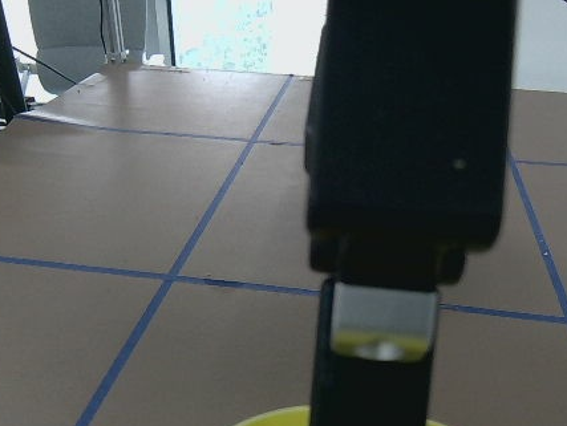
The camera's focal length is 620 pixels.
(1) Between point (397, 311) and point (311, 255), how much farther out is the latter, in mm?
Solution: 21 mm
(2) Which is the far one, point (416, 412) or point (274, 113)?
[1] point (274, 113)
[2] point (416, 412)
Solution: 1
(3) Point (319, 205) — depth?
[1] 120 mm
[2] 238 mm
Solution: 1
(4) Point (120, 295) from point (274, 113), distance?
[1] 1140 mm
[2] 578 mm
[3] 293 mm
[4] 148 mm
Solution: 2
(5) Could you tell me how far apart point (397, 311) and point (251, 239) really are?
[1] 584 mm
[2] 85 mm
[3] 308 mm
[4] 162 mm
Solution: 1
(6) point (120, 295) vs point (251, 239), which is further away
[1] point (120, 295)
[2] point (251, 239)
Solution: 2
(7) What distance is there between point (416, 412) and point (311, 255)?
[1] 74 mm
[2] 44 mm
[3] 27 mm
Solution: 2
